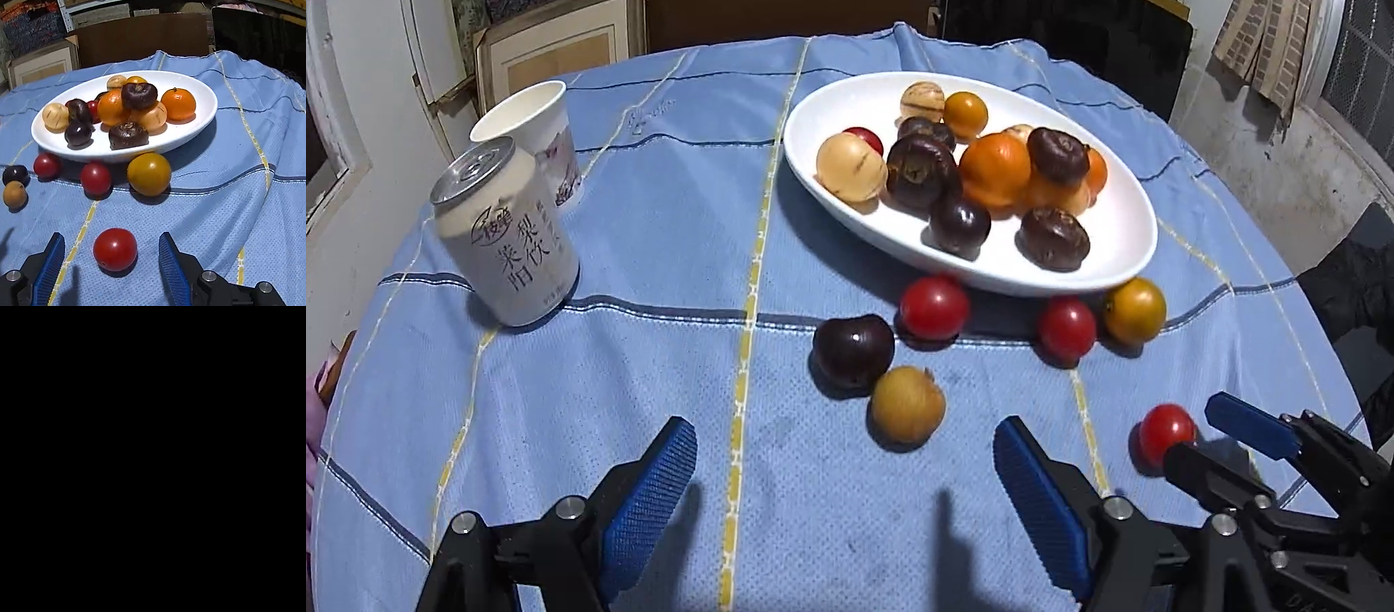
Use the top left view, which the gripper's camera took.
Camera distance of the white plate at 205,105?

264 mm.

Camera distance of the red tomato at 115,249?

115 mm.

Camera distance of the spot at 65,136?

226 mm.

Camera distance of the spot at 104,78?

362 mm.

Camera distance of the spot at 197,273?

78 mm.

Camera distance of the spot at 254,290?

65 mm.

